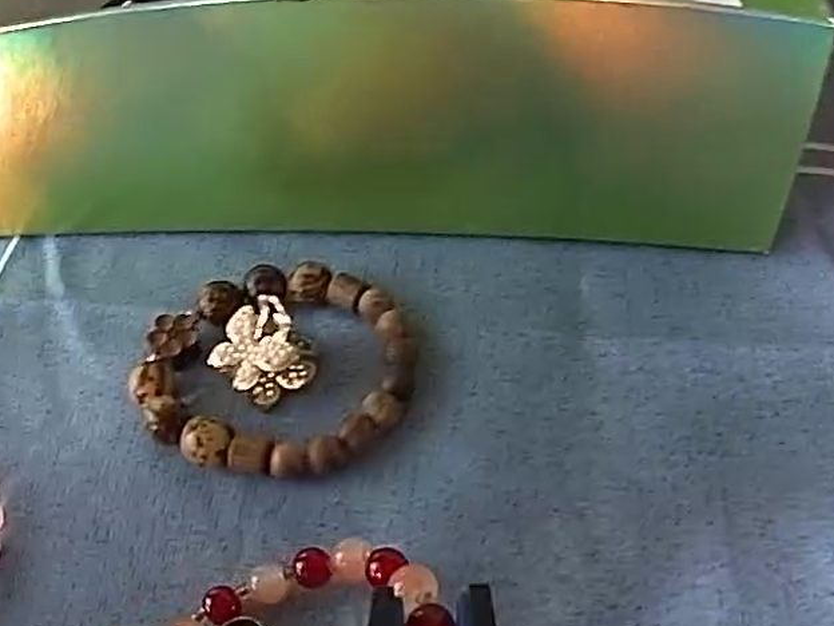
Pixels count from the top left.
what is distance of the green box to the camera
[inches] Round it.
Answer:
7 inches
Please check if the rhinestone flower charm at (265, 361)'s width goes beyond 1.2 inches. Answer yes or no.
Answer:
no
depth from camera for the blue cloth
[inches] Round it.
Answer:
7 inches
